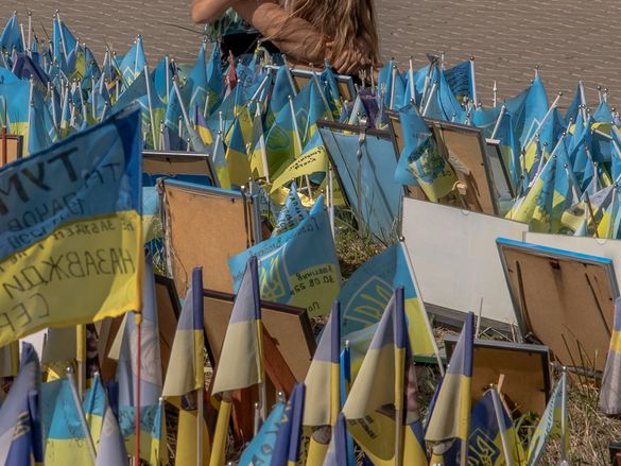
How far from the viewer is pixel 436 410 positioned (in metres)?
4.88

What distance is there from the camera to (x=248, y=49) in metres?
10.5

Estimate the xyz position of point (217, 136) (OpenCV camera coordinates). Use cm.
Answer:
(-24, -24, 805)

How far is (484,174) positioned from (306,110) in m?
1.21

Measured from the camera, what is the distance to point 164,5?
1520 cm

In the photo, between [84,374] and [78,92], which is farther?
[78,92]

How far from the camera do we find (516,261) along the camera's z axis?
20.8ft

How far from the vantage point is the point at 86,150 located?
429 centimetres

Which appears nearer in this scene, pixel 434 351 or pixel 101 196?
pixel 101 196

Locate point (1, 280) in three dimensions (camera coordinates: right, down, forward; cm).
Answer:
(-41, 6, 425)

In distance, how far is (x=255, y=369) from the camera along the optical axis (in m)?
5.19

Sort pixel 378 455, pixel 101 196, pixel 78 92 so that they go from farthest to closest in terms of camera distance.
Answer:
pixel 78 92
pixel 378 455
pixel 101 196

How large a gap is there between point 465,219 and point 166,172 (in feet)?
3.60

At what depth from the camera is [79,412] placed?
15.4 ft

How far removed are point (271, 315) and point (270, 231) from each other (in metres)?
1.85

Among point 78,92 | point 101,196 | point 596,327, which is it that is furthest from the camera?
point 78,92

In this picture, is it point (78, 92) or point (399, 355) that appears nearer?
point (399, 355)

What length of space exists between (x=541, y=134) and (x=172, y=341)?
8.38 ft

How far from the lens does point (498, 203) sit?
761 centimetres

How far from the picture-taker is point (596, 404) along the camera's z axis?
20.6 feet

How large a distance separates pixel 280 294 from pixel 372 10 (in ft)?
13.5

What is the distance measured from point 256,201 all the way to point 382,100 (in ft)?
8.45

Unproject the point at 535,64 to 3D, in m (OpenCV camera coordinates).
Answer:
(0.93, -0.70, 13.20)
